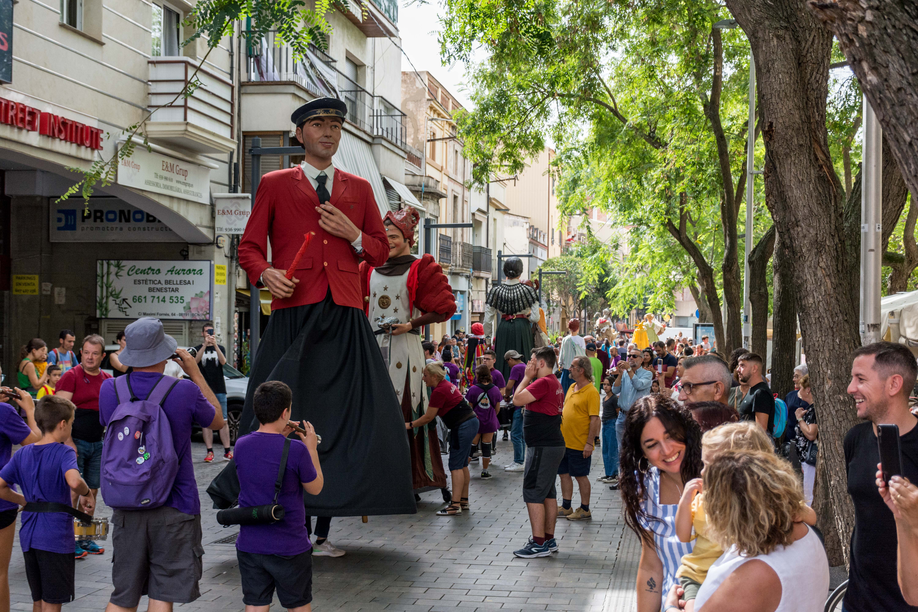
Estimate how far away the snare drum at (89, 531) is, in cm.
496.1
